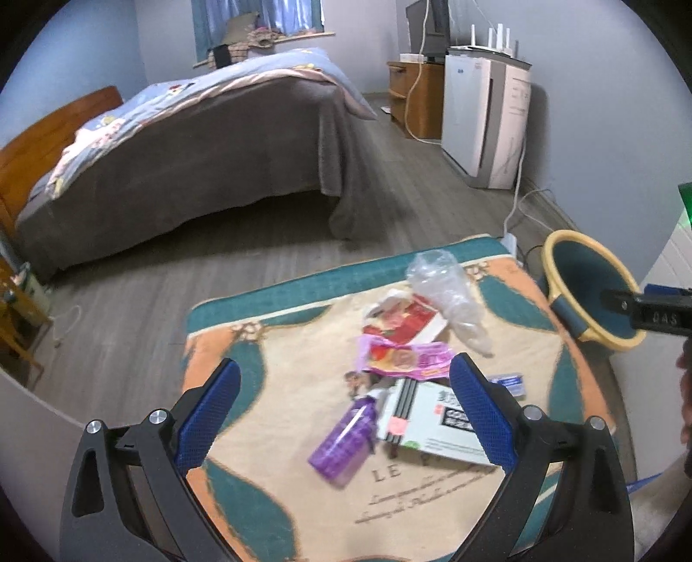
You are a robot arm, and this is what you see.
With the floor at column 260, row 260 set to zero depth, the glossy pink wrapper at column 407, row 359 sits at -20.0 inches.
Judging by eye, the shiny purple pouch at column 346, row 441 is 8.4 inches from the camera.
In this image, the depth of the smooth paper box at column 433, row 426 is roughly 8.4 inches.
